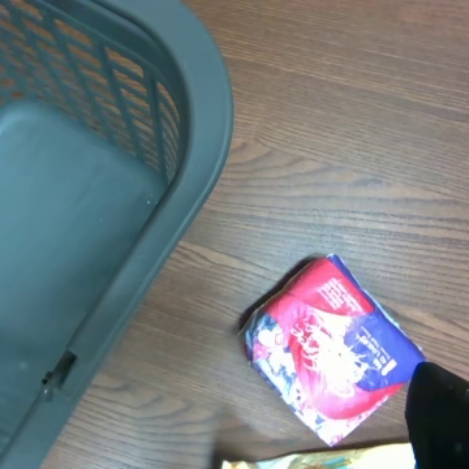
Q: What sign is the packet at (x=332, y=353)'s horizontal offset from centre if rightward counts as positive, negative or positive?
A: Positive
Q: To get the packet at (x=332, y=353) more centred, should the arm rotate the camera a bit right?
A: Yes
